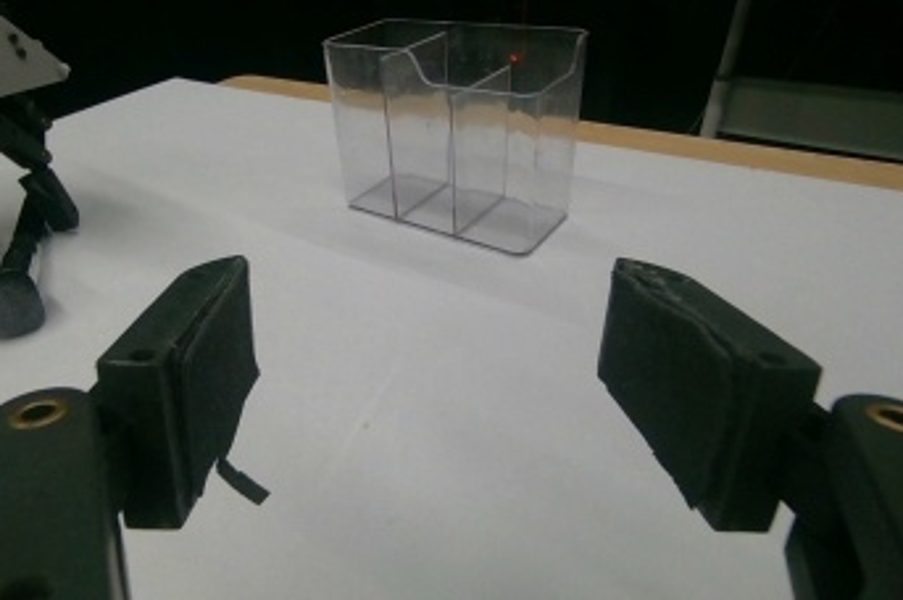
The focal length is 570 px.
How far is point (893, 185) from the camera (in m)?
0.375
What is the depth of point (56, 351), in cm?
27.3
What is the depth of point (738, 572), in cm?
16.2
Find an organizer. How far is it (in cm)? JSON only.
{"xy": [456, 93], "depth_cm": 27.1}
